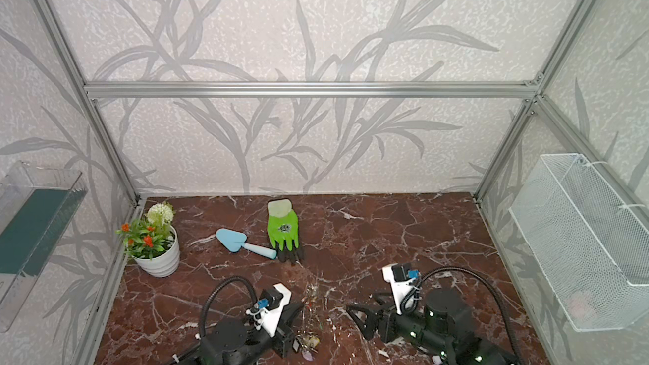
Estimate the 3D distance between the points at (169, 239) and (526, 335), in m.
0.96
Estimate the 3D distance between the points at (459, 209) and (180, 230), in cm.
90.5
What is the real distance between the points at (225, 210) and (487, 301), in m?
0.82
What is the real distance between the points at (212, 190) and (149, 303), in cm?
45.0
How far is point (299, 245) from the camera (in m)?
1.07
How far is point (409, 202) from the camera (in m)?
1.22
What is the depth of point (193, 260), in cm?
107.0
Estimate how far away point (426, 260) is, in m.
1.07
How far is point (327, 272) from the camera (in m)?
1.04
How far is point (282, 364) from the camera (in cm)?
87.5
